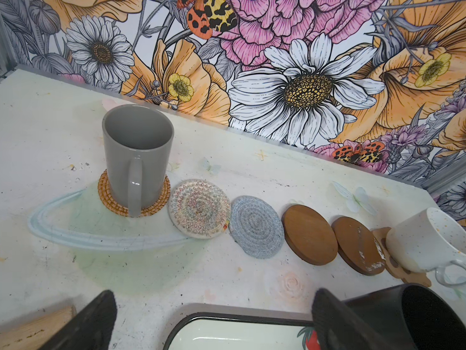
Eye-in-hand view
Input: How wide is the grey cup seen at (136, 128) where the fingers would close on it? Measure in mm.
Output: 73 millimeters
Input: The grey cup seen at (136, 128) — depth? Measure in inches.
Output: 11.3 inches
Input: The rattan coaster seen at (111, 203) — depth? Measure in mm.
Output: 307 millimeters
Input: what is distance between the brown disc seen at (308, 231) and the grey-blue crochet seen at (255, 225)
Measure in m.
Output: 0.104 meters
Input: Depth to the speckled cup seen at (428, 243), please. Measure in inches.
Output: 14.4 inches
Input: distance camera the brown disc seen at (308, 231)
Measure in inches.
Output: 15.2 inches
